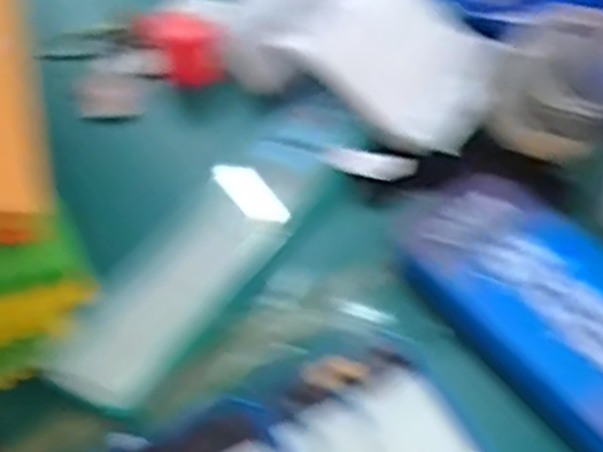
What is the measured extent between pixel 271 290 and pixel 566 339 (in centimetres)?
17.4

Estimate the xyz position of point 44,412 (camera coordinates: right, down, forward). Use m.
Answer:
(-0.147, 0.107, 0.482)

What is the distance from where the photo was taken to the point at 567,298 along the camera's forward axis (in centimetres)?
45.1

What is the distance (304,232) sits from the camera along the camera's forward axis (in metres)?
0.533

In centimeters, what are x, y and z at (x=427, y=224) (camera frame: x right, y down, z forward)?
(7.8, -0.1, 51.1)

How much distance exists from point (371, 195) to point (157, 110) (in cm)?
21.6

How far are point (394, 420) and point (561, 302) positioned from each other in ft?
0.366

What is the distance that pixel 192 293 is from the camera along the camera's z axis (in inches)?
19.67

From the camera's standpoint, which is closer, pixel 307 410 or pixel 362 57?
pixel 307 410

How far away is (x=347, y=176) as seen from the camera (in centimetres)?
56.6

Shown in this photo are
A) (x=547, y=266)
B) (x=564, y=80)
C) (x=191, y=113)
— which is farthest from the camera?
(x=191, y=113)

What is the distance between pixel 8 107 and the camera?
60.4 cm

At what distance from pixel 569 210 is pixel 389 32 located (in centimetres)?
18.2

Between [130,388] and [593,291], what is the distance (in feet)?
0.853

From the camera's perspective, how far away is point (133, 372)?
46.8 cm

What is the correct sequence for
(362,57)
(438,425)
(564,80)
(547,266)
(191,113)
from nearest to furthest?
1. (438,425)
2. (547,266)
3. (564,80)
4. (362,57)
5. (191,113)

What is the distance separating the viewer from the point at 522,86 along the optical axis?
1.828ft

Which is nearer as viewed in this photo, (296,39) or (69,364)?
(69,364)

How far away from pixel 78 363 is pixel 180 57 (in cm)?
29.4

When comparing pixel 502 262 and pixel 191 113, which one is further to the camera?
pixel 191 113

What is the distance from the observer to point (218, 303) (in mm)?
497

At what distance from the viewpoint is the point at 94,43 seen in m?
0.731

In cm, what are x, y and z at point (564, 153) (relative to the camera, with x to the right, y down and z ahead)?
(17.7, -4.9, 55.9)
